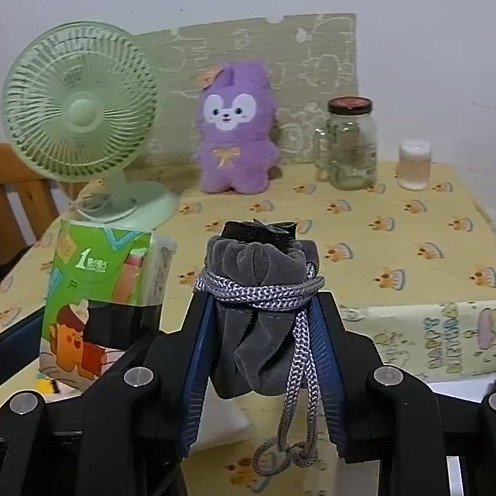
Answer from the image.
### What is the true 3D distance from the cartoon-print box near (480, 340) to the green desk fan near (79, 96) in inches? Leave out the unit.
18.7

### The cartoon-print box near (480, 340) or the green desk fan, farther from camera?
green desk fan

### Width of the purple plush bunny greater than 7.9 in?
No.

